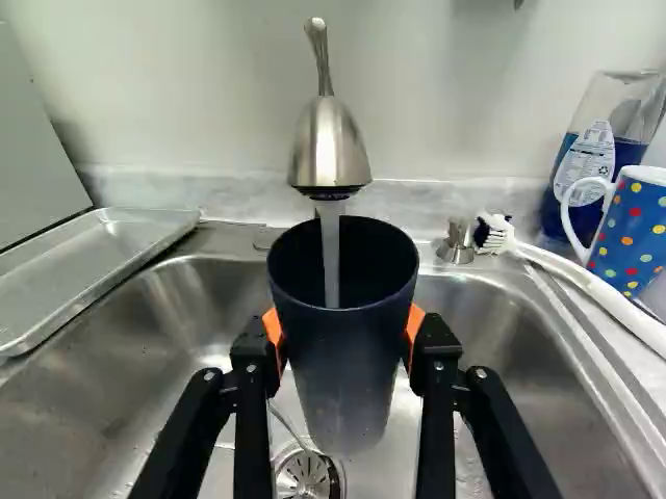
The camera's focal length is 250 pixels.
1. Is the spot at pixel x=545, y=367 further back in the scene than the spot at pixel x=133, y=253? Answer yes or no.
No
2. how much deeper in the frame is the spot at pixel x=211, y=332 than the spot at pixel x=341, y=476
Answer in mm.
Roughly 110 mm
3. farther from camera: the spot at pixel x=365, y=417 or the spot at pixel x=90, y=193?
The spot at pixel x=90, y=193
4. How far is the spot at pixel x=547, y=362 from where the picture was taken, in mm?
Roughly 241 mm
5. Estimate the distance that separates the spot at pixel x=545, y=367 and the spot at pixel x=133, y=253. Answer in mm.
Roughly 552 mm
